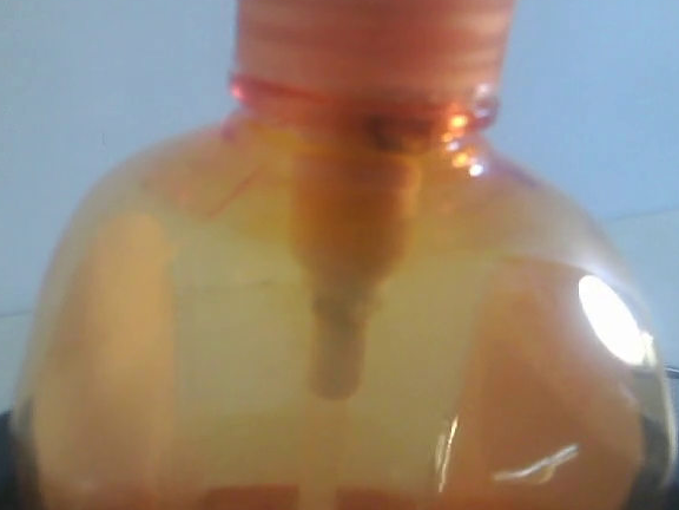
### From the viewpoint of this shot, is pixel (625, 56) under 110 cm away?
yes

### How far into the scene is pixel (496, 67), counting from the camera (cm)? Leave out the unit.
44.3

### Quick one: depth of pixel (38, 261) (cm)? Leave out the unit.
37.3

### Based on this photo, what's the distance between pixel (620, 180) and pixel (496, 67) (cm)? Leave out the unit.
21.5

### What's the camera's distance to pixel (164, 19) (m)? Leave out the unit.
0.326

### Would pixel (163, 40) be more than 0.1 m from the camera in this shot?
yes

